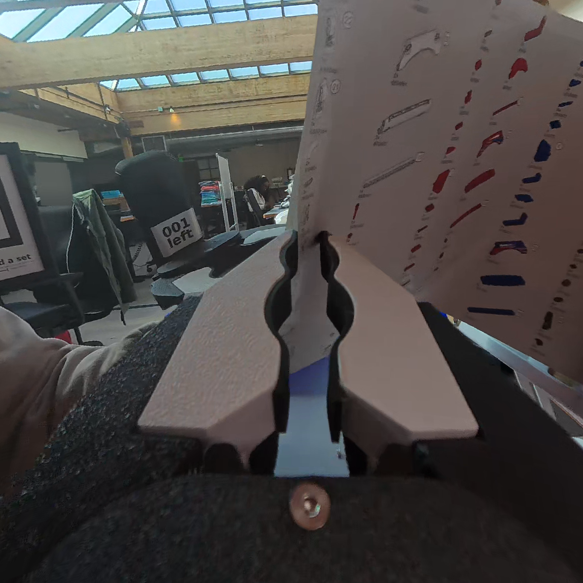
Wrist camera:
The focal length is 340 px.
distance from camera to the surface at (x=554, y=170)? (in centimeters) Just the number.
18.2
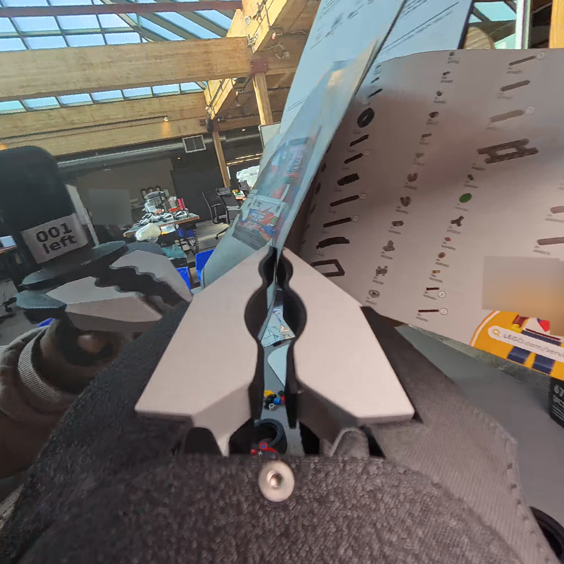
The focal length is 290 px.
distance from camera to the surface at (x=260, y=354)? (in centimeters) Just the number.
7.8
